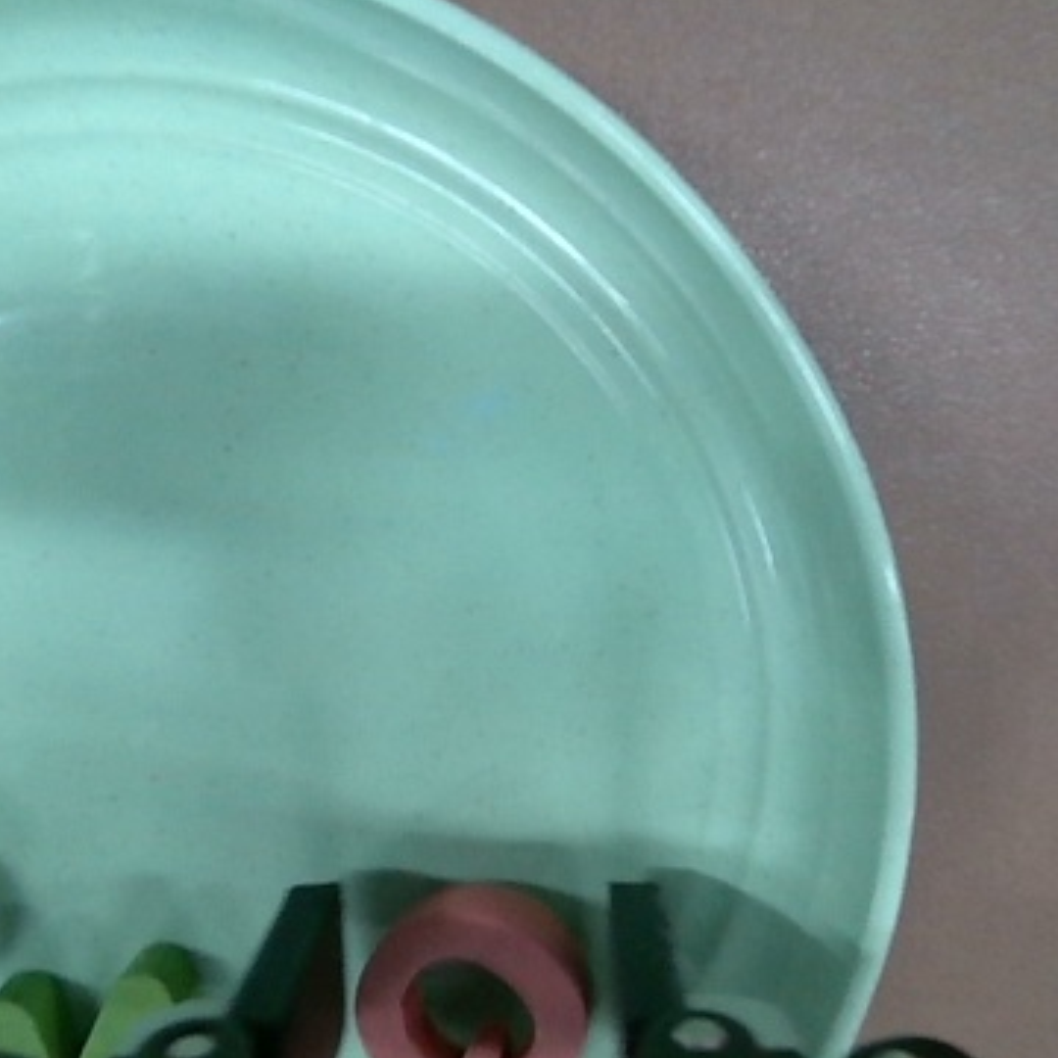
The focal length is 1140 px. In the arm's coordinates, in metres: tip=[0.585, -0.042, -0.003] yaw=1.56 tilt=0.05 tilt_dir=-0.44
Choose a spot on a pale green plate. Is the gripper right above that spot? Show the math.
Pale green plate: at (210, 451)
Going straight down, the gripper lands at: (473, 944)
Offset right in the image ≈ -0.033 m
Offset up in the image ≈ 0.073 m
Image right, in the arm's axes = (cos(yaw), sin(yaw)) = (cos(1.56), sin(1.56)) = (0.011, 1.000)
Image up, in the arm's axes = (-sin(yaw), cos(yaw)) = (-1.000, 0.011)
Move = offset right × image right + offset up × image up = -0.033 × (0.011, 1.000) + 0.073 × (-1.000, 0.011) = (-0.073, -0.032) m
Goal = tip + move = (0.585, -0.042) + (-0.073, -0.032) = (0.512, -0.074) m
Length of the move = √((-0.073)² + (-0.032)²) = 0.080 m
Lined up (within 0.02 m)? 0.080 ≥ 0.02, so no
